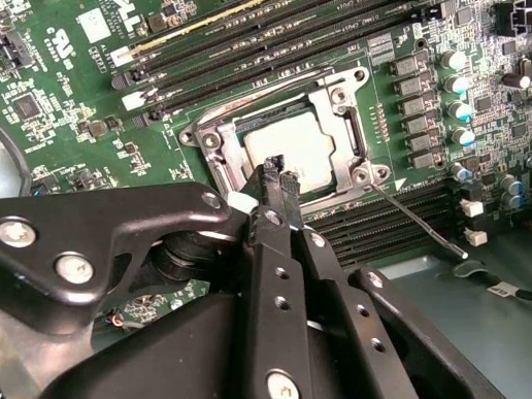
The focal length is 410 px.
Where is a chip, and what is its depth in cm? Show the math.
Pixel: (299, 151)
Edges: (279, 120), (308, 193)
Span in the image = √((308 − 279)² + (193 − 120)²) = 79 px
True span ≈ 4.3 cm
Depth = focal length × true span / span in the image = 410 × 4.3 / 79 = 22.3 cm
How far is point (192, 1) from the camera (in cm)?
19.1
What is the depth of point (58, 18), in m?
0.195
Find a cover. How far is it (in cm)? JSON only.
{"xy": [351, 133], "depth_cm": 21.3}
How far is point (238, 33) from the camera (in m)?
0.194
